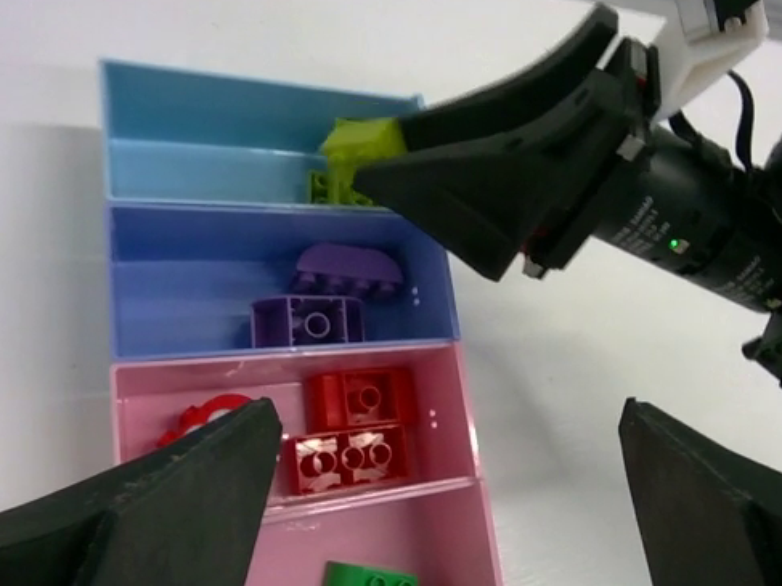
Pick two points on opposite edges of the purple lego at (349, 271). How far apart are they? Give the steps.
True size ≈ 6.1 cm
Opposite edges: (297, 267), (401, 275)
Size in the image = √((401 - 297)² + (275 - 267)²) = 104 px
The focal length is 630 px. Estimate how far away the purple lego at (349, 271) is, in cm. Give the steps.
Distance from the camera = focal length · true size / size in the image = 630 · 6.1 / 104 = 37.0 cm
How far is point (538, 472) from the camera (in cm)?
42.7
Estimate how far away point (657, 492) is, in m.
0.121
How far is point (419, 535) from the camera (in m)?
0.374
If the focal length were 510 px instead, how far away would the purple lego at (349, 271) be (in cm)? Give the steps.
Distance from the camera = focal length · true size / size in the image = 510 · 6.1 / 104 = 29.9 cm
